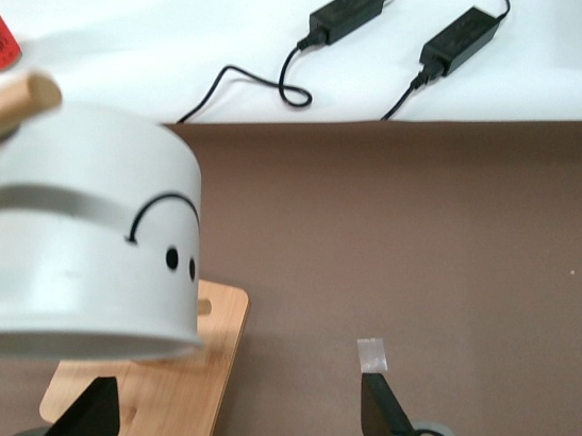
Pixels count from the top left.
How far must I translate sideways so my jaws align with the white smiley cup? -> About 1.9 inches to the left, I think.
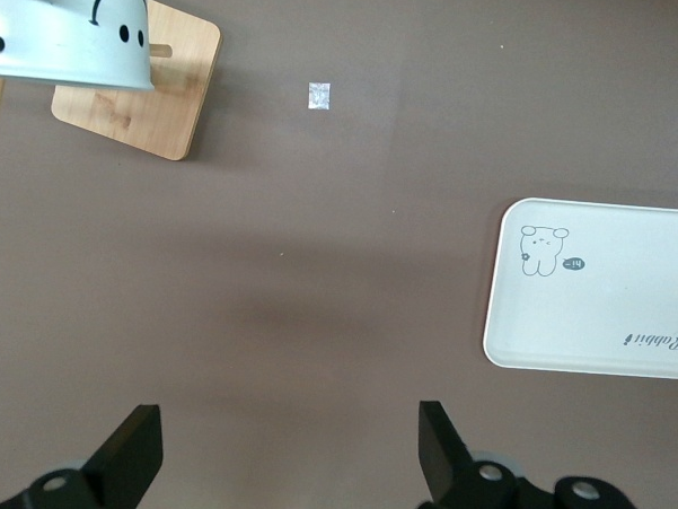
How far must I translate sideways so my jaws align with the white smiley cup? -> About 4.8 inches to the left, I think.
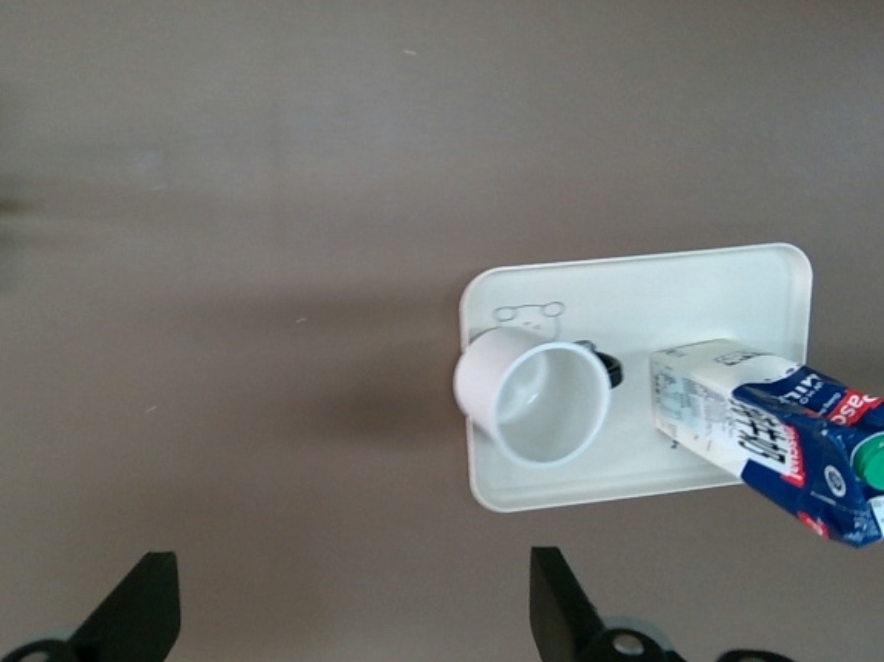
How far must I translate sideways so my jaws align with the white cup? -> About 5.2 inches to the right, I think.
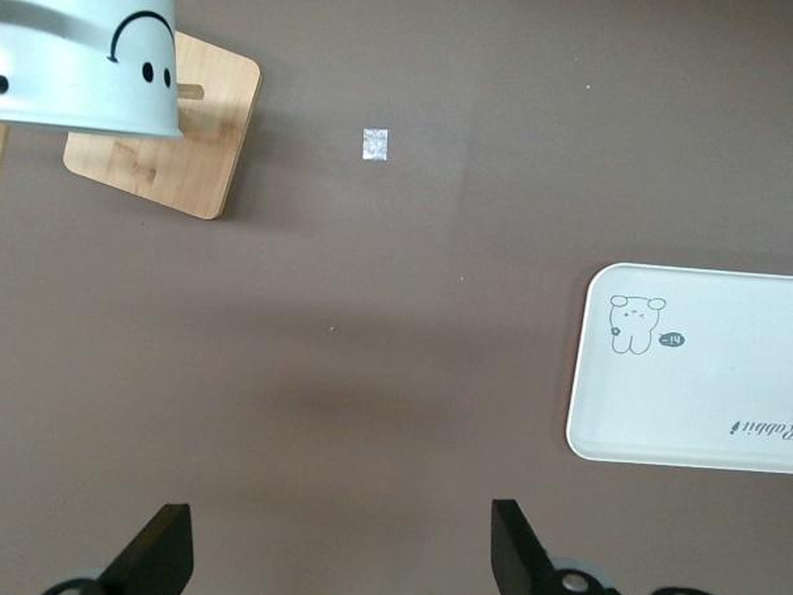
How far must I translate sideways so my jaws align with the white smiley cup? -> About 4.8 inches to the left, I think.
